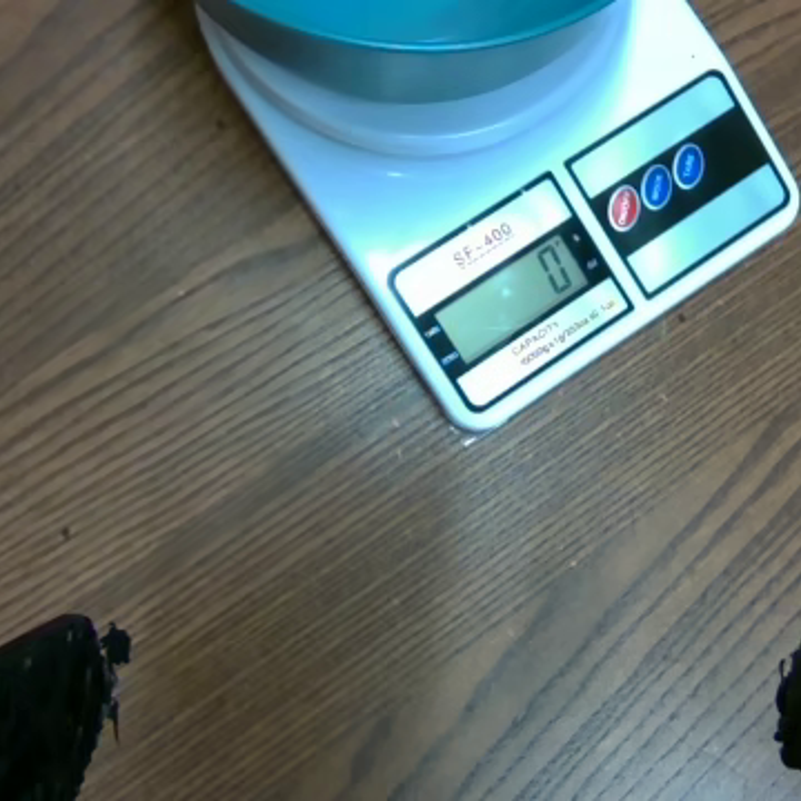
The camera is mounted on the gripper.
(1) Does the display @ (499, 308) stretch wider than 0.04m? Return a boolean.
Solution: False
